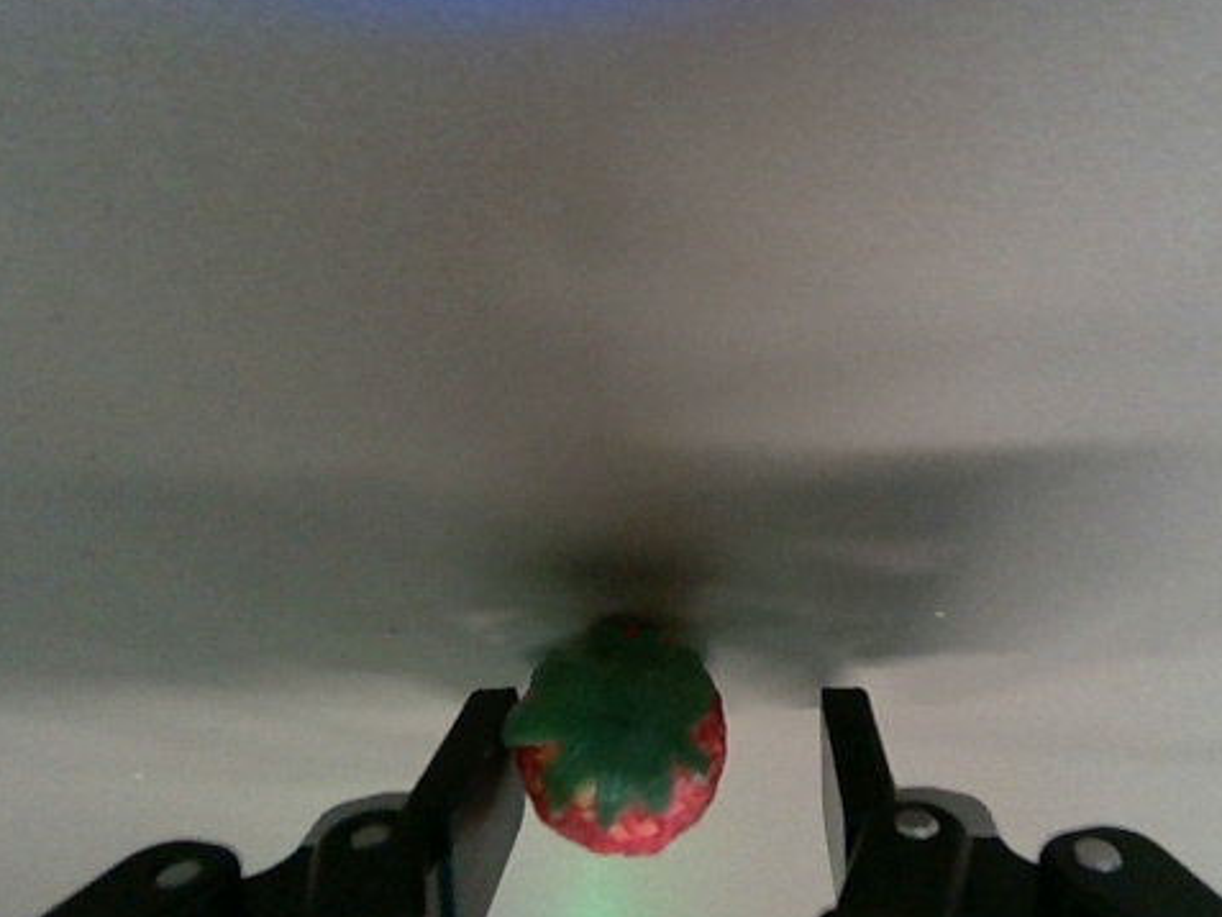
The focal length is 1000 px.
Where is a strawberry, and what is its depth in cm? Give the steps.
Pixel: (613, 731)
Endpoints: (571, 641), (670, 838)
Apparent span = √((670 − 571)² + (838 − 641)²) = 220 px
Real span ≈ 3.2 cm
Distance = focal length × real span / apparent span = 1000 × 3.2 / 220 = 14.5 cm
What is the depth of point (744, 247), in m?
0.10
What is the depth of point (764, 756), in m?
0.19
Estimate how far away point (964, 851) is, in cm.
11.1
